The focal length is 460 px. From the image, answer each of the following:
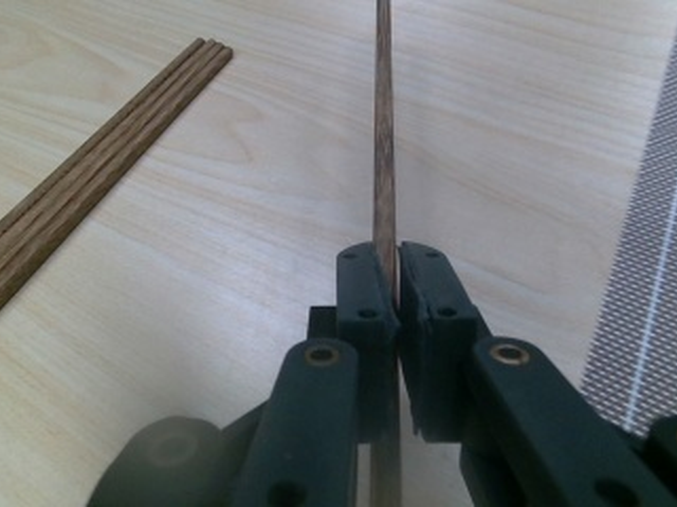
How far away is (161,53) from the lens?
8.43 inches

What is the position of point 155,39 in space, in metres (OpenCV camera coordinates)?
(-0.088, -0.103, 0.220)

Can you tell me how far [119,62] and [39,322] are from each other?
0.425 feet

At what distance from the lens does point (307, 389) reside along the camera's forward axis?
0.06 m

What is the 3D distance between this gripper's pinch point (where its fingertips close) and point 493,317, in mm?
43

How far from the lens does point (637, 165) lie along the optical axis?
0.16 meters

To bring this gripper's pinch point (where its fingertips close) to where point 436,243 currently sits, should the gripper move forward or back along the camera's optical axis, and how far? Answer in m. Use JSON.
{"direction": "forward", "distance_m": 0.036}

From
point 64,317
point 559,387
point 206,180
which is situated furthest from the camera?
point 206,180

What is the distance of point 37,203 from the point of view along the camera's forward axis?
168mm

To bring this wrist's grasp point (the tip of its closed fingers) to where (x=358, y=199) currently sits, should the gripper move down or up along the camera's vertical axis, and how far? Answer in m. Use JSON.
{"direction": "up", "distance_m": 0.025}

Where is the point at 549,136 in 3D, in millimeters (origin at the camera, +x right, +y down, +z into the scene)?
(77, -43, 167)

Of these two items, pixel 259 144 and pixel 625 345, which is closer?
pixel 625 345

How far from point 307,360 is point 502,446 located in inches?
1.15

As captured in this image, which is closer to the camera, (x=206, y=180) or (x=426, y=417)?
(x=426, y=417)

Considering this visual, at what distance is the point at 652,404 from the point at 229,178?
0.15 metres

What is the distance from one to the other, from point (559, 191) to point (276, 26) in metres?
0.15

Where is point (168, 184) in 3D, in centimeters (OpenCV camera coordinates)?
(-6.3, -2.6, 17.2)

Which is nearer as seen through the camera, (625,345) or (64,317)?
(625,345)

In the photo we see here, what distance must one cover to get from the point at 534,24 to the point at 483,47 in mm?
28

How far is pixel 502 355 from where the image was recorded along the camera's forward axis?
0.231 feet

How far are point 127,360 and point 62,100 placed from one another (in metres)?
0.13

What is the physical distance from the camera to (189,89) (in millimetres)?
194

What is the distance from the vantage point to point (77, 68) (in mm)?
215

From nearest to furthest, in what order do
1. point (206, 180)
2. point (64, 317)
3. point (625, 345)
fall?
1. point (625, 345)
2. point (64, 317)
3. point (206, 180)

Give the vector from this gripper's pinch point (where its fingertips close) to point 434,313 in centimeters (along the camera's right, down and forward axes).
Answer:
(0.5, 0.4, -3.6)

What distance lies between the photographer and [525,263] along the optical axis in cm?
14.1

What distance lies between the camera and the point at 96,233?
164 mm
